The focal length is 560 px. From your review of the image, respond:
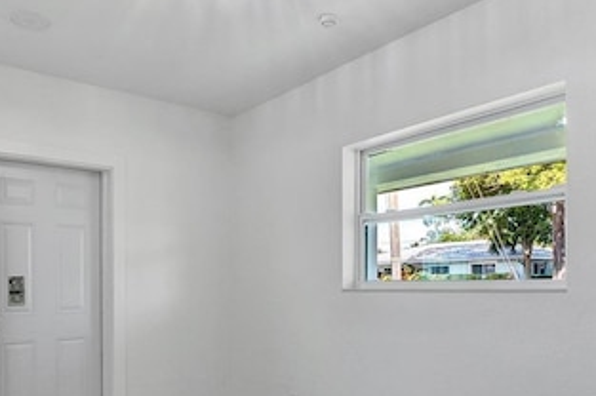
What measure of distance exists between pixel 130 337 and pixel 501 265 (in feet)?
8.43

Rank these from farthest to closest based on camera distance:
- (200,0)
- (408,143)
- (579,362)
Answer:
(408,143) → (200,0) → (579,362)

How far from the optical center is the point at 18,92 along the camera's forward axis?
11.9 ft

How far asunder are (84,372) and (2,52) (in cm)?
222

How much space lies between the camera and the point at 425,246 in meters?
3.28

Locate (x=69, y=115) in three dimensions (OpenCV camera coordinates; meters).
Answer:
(-1.60, -0.57, 3.85)

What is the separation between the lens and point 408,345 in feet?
10.3

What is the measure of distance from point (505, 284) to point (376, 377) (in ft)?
3.28

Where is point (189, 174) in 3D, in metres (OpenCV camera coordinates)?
(-0.88, -0.18, 4.44)

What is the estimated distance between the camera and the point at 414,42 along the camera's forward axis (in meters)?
3.32

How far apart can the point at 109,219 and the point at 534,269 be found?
279 centimetres

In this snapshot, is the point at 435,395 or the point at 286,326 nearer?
the point at 435,395

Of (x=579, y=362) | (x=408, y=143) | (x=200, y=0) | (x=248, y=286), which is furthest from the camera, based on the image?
(x=248, y=286)

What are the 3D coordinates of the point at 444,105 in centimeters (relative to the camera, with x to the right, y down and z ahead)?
(77, -47, 312)

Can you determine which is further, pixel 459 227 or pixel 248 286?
pixel 248 286

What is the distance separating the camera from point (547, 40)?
2747 millimetres

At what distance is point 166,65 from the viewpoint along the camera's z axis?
368 centimetres

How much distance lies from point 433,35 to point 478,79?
41 centimetres

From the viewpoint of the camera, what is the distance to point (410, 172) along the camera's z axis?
3.44 metres

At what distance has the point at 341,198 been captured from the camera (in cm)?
366

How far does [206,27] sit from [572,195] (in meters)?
2.04

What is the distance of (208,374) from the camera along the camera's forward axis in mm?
4302

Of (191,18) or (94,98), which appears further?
(94,98)
